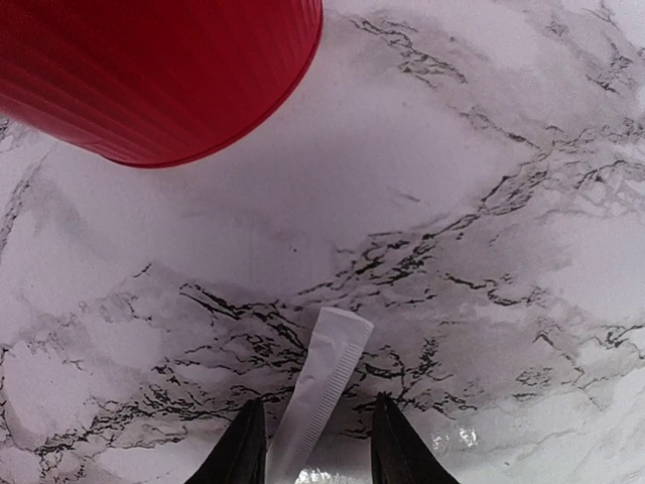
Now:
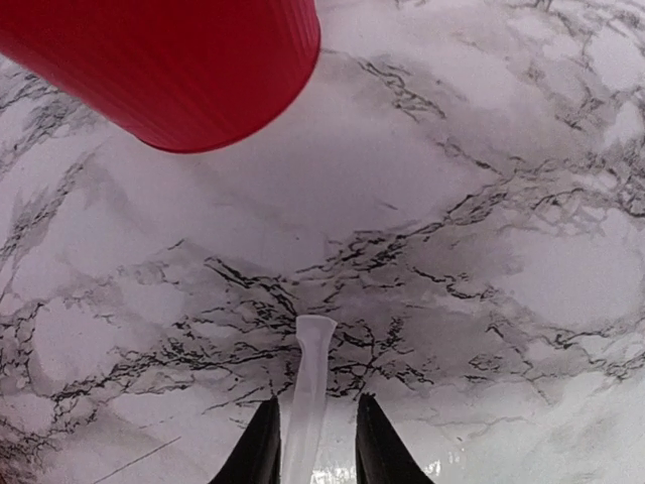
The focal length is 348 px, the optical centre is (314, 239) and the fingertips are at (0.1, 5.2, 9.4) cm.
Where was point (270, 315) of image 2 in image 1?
[270, 350]
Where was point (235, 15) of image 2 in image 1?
out of view
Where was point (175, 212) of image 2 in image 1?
[138, 229]
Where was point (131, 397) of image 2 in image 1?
[119, 452]
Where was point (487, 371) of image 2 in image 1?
[536, 386]
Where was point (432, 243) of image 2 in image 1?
[467, 241]
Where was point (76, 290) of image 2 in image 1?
[38, 333]
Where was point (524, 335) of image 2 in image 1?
[575, 339]
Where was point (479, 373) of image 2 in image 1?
[527, 390]
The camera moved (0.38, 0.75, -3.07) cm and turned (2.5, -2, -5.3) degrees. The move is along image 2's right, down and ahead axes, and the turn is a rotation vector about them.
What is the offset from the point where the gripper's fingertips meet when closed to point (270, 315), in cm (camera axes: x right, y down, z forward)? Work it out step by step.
Match in image 1: (270, 350)
Lens distortion: small
Without the rotation = (270, 350) rotated by (-2.5, 2, 5.3) degrees = (271, 362)
Shift in y = 362 − 315 = 47 px
Pixels from centre = 362 − 239 = 123 px
Depth = (focal length × move down − pixels from centre × move ahead) / shift = (348 × 0.75 − 123 × (-3.07)) / 47 = (261 − (-377.61)) / 47 = 638.61 / 47 = 13.6 cm
Right of the camera = (x − centre x) × depth / focal length = (270 − 314) × 13.6 / 348 = -1.7 cm
Down from the camera = (y − centre y) × depth / focal length = (315 − 239) × 13.6 / 348 = 3.0 cm
From the fingertips = (right, down, depth) − fingertips = (-1.7, 3.0, 13.6) − (0.1, 5.2, 9.4) = (-1.8, -2.2, 4.2) cm
Would closing now pinch that exact spot? no
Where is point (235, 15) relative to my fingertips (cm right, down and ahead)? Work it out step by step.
Match in image 1: out of view, so can't triangulate
Depth ≈ 7.9 cm
Right of the camera ≈ -2.1 cm
Down from the camera ≈ -6.0 cm
From the fingertips = (right, down, depth) − fingertips = (-2.1, -6.0, 7.9) − (0.1, 5.2, 9.4) = (-2.2, -11.2, -1.5) cm
Would closing now pinch that exact spot? no
